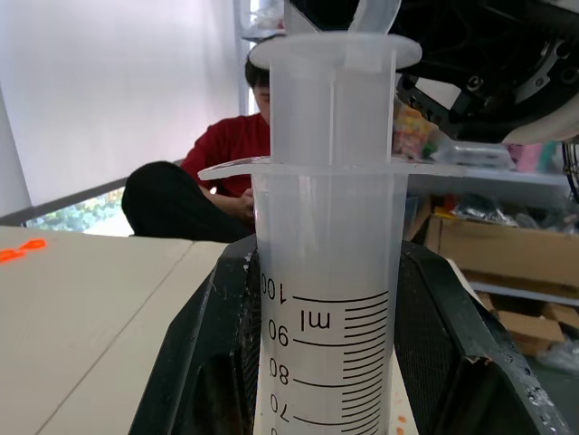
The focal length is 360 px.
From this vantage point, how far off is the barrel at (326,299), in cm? 7.9cm
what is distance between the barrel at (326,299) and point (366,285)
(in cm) 1.0cm
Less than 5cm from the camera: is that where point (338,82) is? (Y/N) N
